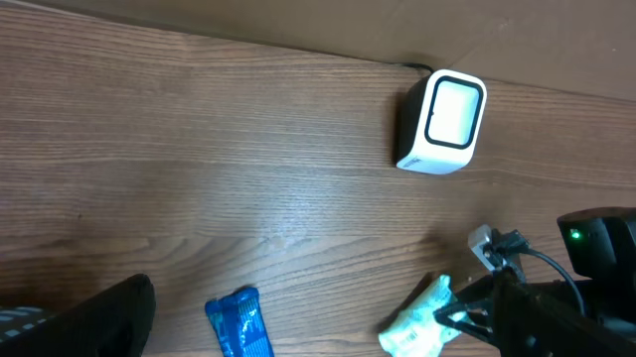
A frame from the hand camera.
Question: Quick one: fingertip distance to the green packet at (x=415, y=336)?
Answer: 36.0cm away.

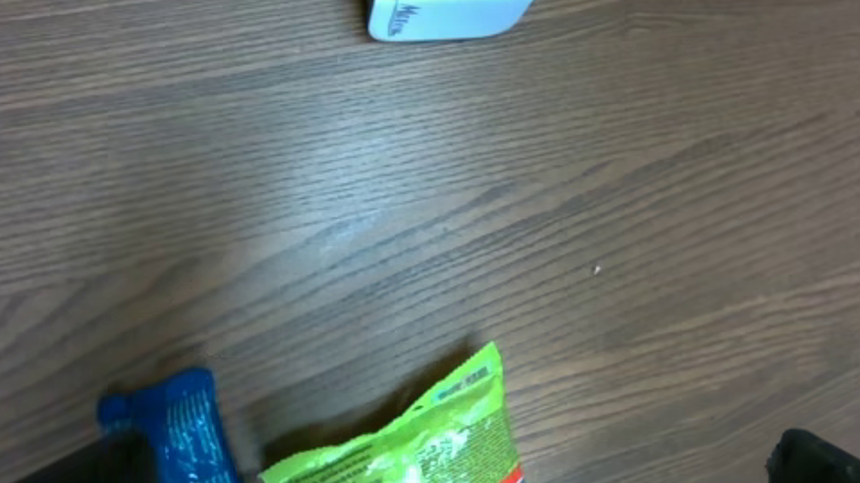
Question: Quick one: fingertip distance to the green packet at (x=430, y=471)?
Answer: 24.0cm away.

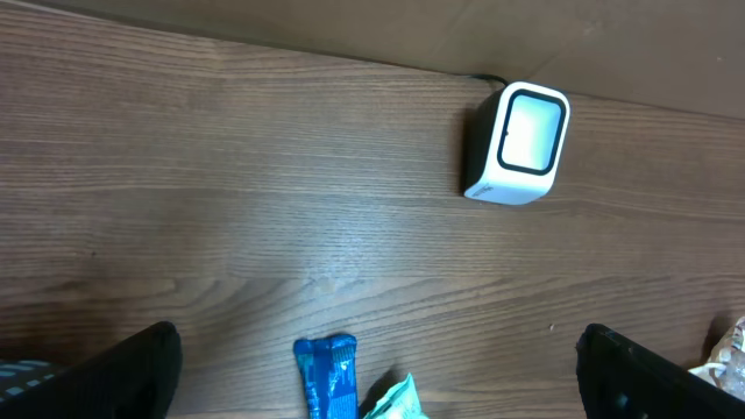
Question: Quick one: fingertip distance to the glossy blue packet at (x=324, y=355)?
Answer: 29.8cm away.

